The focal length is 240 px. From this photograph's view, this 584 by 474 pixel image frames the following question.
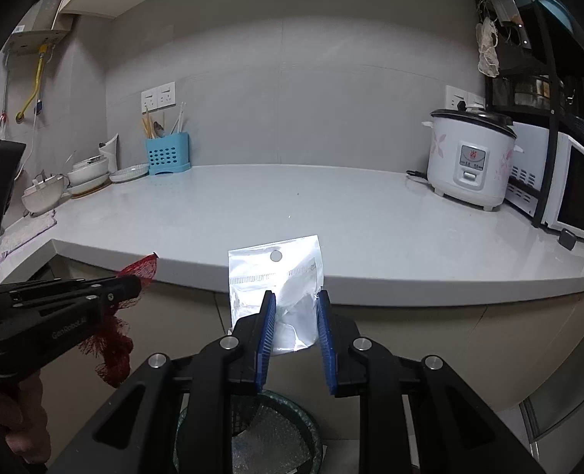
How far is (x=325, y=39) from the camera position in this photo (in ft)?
1.697

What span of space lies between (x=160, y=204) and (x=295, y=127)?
1.486 ft

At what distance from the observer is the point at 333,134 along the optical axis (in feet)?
2.165

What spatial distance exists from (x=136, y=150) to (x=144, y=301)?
0.741 metres

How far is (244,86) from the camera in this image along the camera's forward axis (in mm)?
622

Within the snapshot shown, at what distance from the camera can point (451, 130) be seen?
395 mm

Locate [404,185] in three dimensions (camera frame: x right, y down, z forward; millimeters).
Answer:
(292, -136, 555)

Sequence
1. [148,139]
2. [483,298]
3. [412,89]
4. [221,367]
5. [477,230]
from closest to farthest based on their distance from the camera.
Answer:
[221,367], [483,298], [477,230], [412,89], [148,139]

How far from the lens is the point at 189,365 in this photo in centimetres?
6.5

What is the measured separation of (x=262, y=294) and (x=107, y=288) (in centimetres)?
11.0

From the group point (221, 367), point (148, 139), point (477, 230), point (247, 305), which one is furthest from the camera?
point (148, 139)

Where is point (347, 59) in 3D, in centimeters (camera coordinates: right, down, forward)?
(16.0, -52.4, 54.0)

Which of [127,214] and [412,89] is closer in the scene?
[127,214]

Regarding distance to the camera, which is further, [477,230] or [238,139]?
[238,139]

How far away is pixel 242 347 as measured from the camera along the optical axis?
73mm

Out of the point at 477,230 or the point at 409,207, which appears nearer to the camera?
the point at 477,230

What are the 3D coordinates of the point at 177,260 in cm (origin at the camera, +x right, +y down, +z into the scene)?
(-13.5, 2.6, 25.4)

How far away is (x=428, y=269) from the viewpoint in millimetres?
235

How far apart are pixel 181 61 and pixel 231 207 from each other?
0.656 meters

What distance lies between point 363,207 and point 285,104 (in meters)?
0.445

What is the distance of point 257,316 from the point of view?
96 mm

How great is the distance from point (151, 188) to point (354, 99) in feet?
2.071

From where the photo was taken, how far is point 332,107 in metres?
0.621
